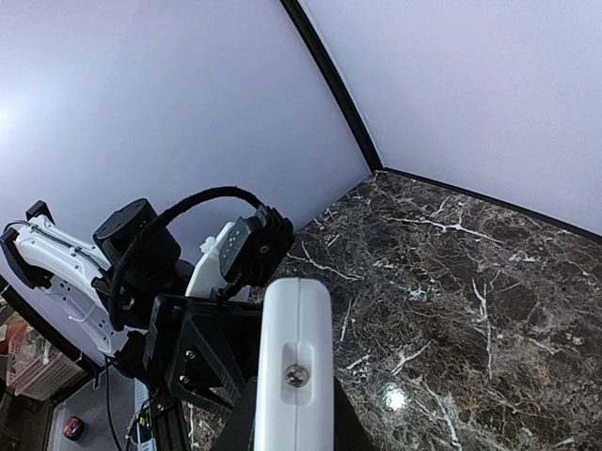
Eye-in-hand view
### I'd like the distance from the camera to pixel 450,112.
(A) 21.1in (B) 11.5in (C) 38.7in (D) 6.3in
A

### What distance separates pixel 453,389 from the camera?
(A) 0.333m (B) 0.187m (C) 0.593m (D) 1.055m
A

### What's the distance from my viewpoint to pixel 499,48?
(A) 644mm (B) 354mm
B

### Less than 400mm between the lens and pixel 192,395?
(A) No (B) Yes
B

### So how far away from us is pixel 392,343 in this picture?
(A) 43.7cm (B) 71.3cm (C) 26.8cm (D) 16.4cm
A

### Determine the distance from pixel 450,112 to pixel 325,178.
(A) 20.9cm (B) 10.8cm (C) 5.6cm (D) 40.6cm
D

